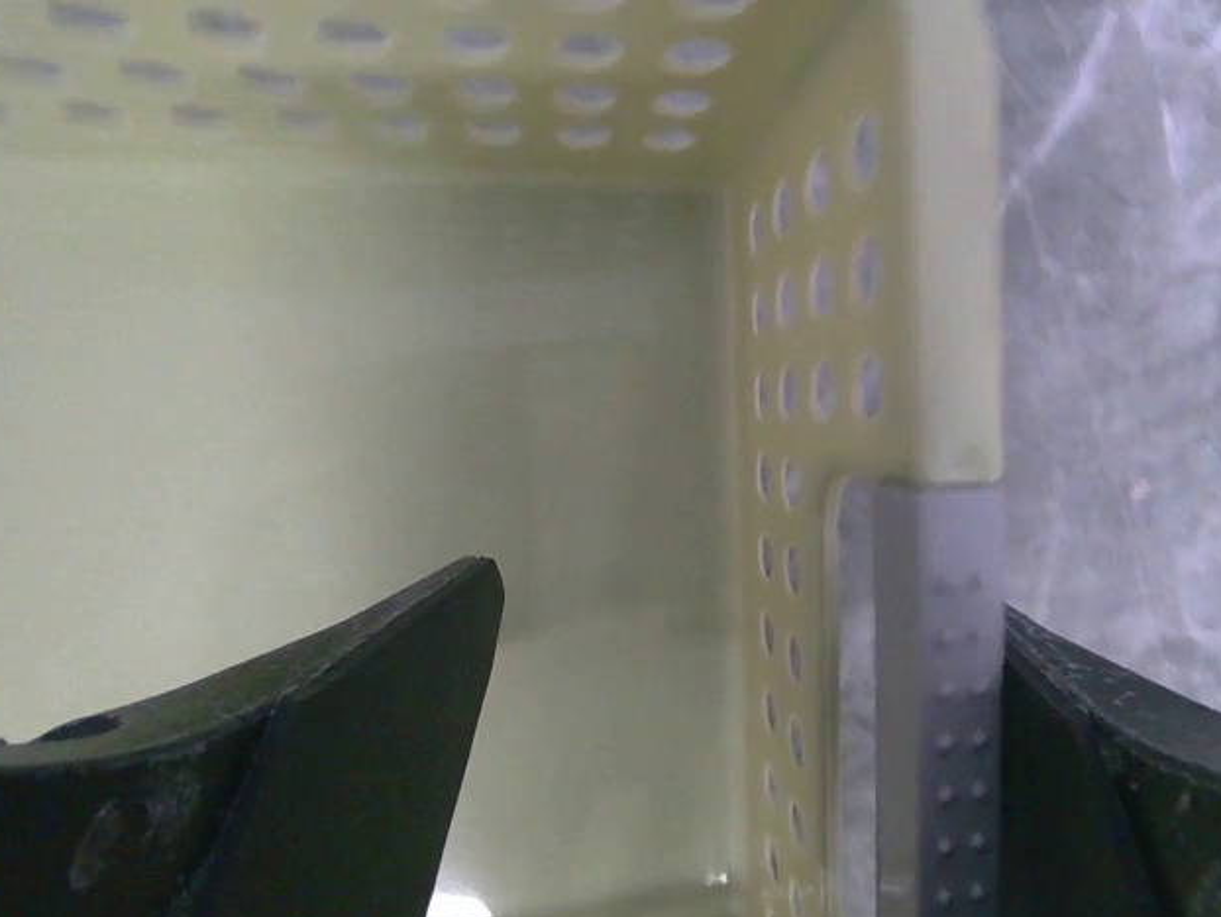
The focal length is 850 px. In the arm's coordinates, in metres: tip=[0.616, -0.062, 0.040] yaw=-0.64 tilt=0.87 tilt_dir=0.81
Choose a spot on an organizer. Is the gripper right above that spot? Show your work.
Organizer: at (409, 283)
Going straight down, the gripper lands at: (692, 558)
Offset right in the image: about -0.056 m
Offset up in the image: about 0.053 m
Image right, in the arm's axes = (cos(yaw), sin(yaw)) = (cos(-0.64), sin(-0.64)) = (0.802, -0.597)
Image up, in the arm's axes = (-sin(yaw), cos(yaw)) = (0.597, 0.802)
Move = offset right * image right + offset up * image up = -0.056 * (0.802, -0.597) + 0.053 * (0.597, 0.802) = (-0.013, 0.076) m
Target = tip + move = (0.616, -0.062) + (-0.013, 0.076) = (0.603, 0.014) m
Length of the move = sqrt((-0.013)^2 + 0.076^2) = 0.077 m
Lined up (within 0.02 m)? 0.077 >= 0.02, so no
